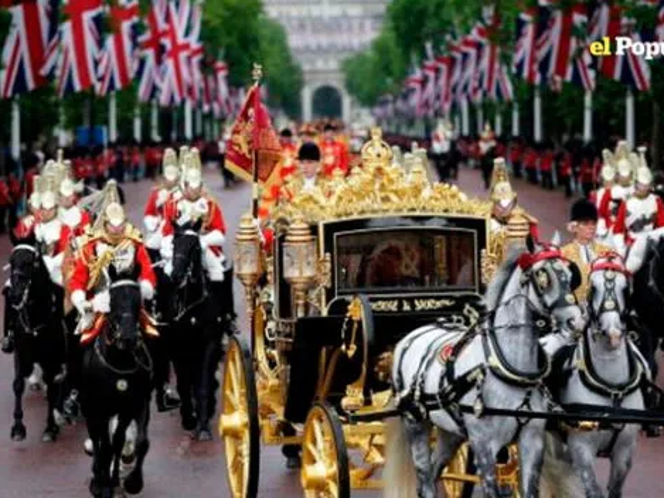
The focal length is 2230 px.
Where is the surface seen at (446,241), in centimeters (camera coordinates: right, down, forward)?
(72, -5, 1394)

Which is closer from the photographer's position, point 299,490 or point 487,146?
point 299,490

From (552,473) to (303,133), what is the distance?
32397mm

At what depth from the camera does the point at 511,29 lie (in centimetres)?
7096

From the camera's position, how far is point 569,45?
49635 millimetres

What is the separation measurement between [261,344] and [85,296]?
144 cm

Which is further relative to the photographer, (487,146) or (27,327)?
(487,146)

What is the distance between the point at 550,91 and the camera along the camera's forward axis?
238 feet

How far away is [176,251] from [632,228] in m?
4.95

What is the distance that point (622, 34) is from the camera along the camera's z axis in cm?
4342

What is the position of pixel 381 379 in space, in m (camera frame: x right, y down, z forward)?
(0.30, 0.79, 13.53)

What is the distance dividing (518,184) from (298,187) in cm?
5373

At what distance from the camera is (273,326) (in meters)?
14.4

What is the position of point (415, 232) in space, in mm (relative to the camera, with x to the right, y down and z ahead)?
(519, -101, 13875)

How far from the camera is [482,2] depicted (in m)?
77.1

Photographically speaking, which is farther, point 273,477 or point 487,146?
point 487,146

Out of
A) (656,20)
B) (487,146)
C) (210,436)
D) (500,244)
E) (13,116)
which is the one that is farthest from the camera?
(487,146)

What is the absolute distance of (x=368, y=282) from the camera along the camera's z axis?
13.9 meters

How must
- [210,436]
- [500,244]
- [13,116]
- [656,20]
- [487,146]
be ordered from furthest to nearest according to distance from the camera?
1. [487,146]
2. [13,116]
3. [656,20]
4. [210,436]
5. [500,244]

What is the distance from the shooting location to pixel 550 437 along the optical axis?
1194 cm

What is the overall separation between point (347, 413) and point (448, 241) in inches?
69.2

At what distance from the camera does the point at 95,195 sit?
17587mm

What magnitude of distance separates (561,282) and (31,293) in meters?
7.54
